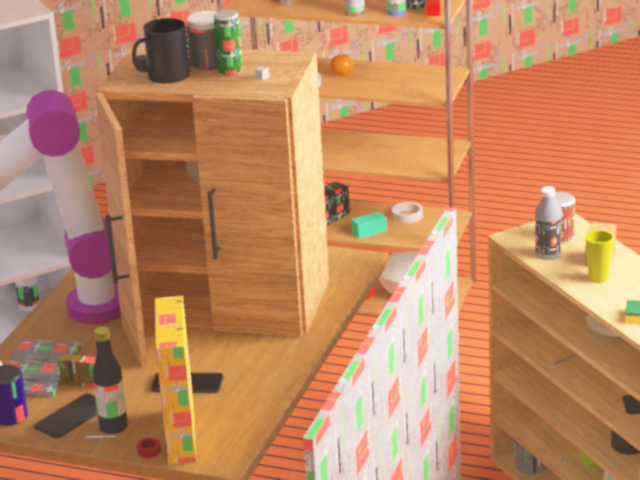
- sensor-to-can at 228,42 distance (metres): 4.04
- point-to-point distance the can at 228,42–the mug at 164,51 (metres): 0.14
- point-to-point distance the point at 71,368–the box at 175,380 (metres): 0.43
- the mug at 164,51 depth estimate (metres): 4.03
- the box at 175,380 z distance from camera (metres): 3.72
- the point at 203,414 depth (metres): 3.97
